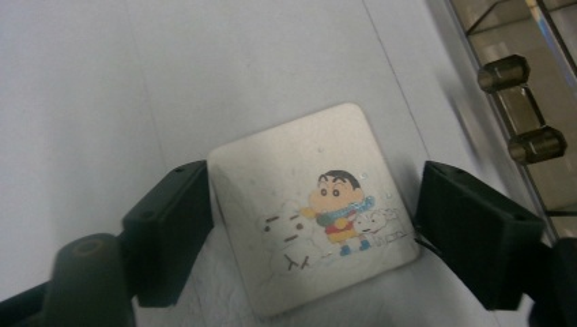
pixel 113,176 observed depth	10.5 cm
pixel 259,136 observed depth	10.4 cm
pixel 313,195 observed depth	10.0 cm
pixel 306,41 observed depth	11.4 cm
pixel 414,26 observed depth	11.5 cm
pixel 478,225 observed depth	6.5 cm
